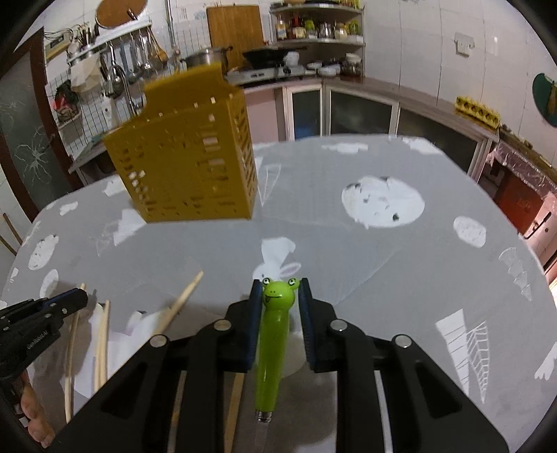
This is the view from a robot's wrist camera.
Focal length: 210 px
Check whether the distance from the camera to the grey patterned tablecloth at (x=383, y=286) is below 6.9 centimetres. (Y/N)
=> N
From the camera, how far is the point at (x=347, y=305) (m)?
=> Looks like 0.156 metres.
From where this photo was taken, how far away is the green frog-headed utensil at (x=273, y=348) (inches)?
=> Estimated at 4.1 inches.
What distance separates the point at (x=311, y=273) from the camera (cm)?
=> Looks like 18.1 centimetres.
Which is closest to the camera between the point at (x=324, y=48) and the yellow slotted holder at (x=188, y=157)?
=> The yellow slotted holder at (x=188, y=157) is in front.
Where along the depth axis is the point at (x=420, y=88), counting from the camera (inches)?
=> 41.5 inches, roughly.
